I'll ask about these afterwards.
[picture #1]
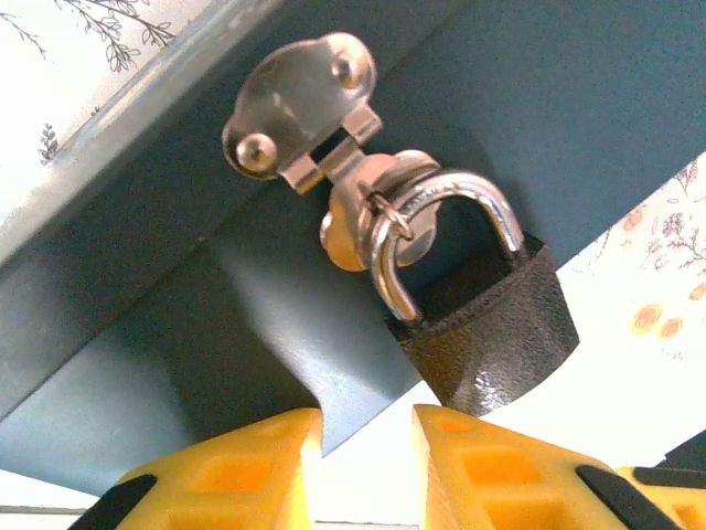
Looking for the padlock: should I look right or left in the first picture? right
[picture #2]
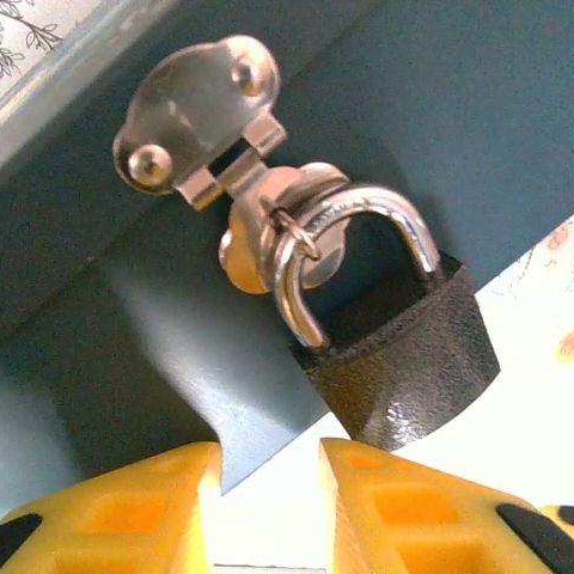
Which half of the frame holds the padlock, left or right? right
